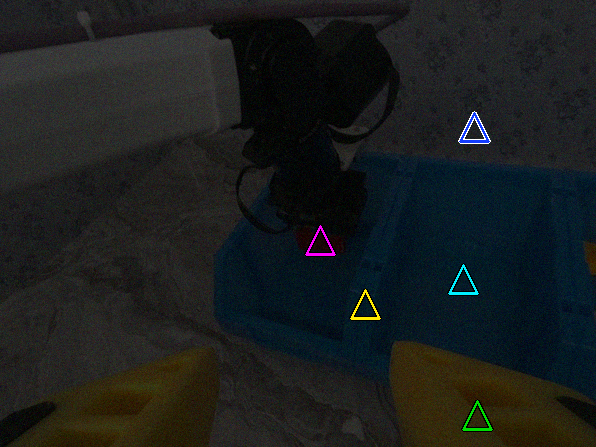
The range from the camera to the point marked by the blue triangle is 0.548 m.
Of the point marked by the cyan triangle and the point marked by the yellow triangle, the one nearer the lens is the point marked by the yellow triangle.
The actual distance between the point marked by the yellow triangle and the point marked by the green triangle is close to 0.249 m.
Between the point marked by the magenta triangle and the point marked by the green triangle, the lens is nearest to the point marked by the green triangle.
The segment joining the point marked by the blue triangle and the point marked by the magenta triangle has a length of 0.301 m.
